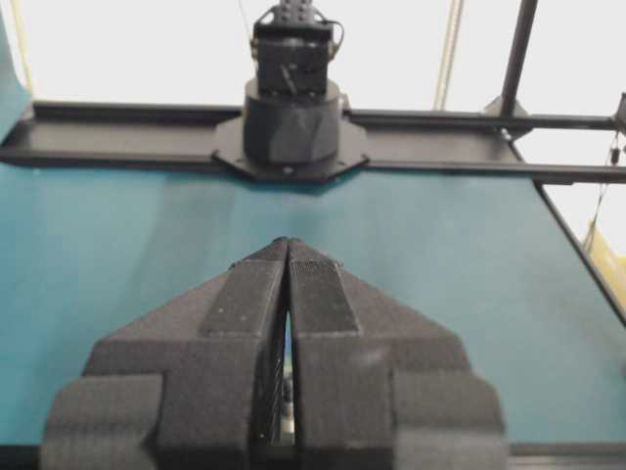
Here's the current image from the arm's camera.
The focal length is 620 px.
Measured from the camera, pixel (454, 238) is 65 cm away.
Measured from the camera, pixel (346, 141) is 82 cm away.
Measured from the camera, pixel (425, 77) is 145 cm away.
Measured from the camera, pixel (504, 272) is 61 cm away.
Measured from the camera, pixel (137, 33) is 136 cm away.
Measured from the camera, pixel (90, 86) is 142 cm away.
